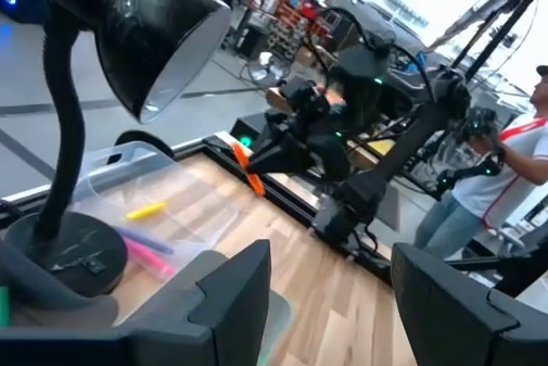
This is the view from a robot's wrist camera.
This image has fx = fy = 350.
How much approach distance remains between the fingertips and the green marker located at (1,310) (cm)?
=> About 16.6 cm.
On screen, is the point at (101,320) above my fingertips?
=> No.
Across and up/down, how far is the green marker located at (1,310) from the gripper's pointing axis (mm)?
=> You'd move 288 mm to the left and 148 mm down.
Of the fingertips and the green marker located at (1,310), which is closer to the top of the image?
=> The fingertips are nearer the top of the image than the green marker located at (1,310).
